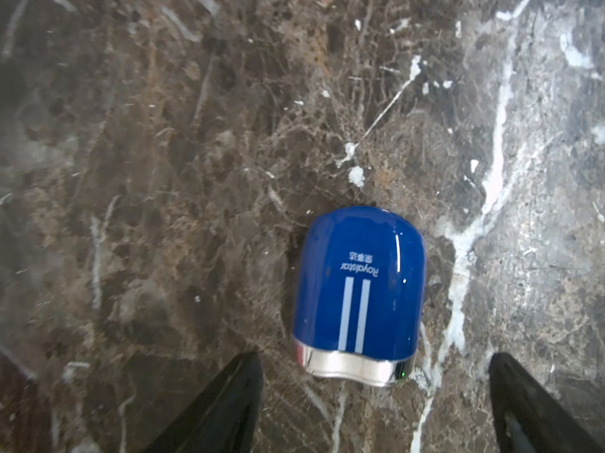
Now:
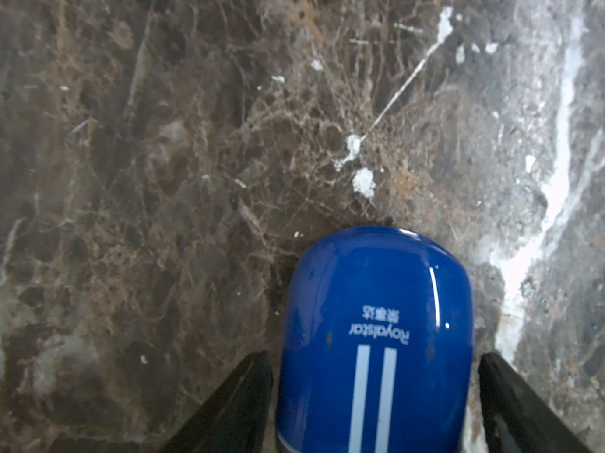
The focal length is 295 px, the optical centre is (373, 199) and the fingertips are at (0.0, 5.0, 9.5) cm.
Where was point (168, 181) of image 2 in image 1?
[220, 172]
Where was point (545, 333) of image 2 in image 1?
[485, 289]
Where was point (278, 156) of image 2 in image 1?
[297, 156]
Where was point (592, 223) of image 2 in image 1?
[519, 209]
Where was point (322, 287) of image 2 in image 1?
[324, 241]
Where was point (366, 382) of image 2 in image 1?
[350, 301]
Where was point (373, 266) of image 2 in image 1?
[357, 227]
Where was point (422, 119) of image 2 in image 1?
[398, 133]
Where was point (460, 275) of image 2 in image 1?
[417, 238]
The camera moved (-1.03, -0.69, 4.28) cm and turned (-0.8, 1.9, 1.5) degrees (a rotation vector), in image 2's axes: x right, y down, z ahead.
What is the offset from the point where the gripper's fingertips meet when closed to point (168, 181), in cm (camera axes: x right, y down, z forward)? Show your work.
Match in image 1: (220, 172)
Lens distortion: small
Corrected for the turn = (220, 172) rotated by (0.8, -1.9, -1.5) degrees = (206, 172)
Disparity in x = 206 − 168 = 38 px
Pixels from centre = 206 − 373 = -167 px
Depth = (focal length × move right − pixels from centre × move ahead) / disparity = (295 × (-1.03) − (-167) × 4.28) / 38 = (-303.85 − (-714.76)) / 38 = 410.91 / 38 = 10.8 cm
Right of the camera = (x − centre x) × depth / focal length = (168 − 373) × 10.8 / 295 = -7.5 cm
Down from the camera = (y − centre y) × depth / focal length = (181 − 199) × 10.8 / 295 = -0.7 cm
From the fingertips = (right, down, depth) − fingertips = (-7.5, -0.7, 10.8) − (0.0, 5.0, 9.5) = (-7.5, -5.7, 1.3) cm
Between the fingers? no
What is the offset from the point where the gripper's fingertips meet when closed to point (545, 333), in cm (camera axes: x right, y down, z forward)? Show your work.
Match in image 1: (485, 289)
Lens distortion: small
Corrected for the turn = (485, 289) rotated by (0.8, -1.9, -1.5) degrees = (476, 281)
Disparity in x = 476 − 545 = -69 px
Pixels from centre = 476 − 373 = 103 px
Depth = (focal length × move right − pixels from centre × move ahead) / disparity = (295 × (-1.03) − 103 × 4.28) / (-69) = (-303.85 − 440.84) / (-69) = -744.69 / (-69) = 10.8 cm
Right of the camera ≈ 6.3 cm
Down from the camera ≈ 4.6 cm
From the fingertips = (right, down, depth) − fingertips = (6.3, 4.6, 10.8) − (0.0, 5.0, 9.5) = (6.3, -0.4, 1.3) cm
Between the fingers? no
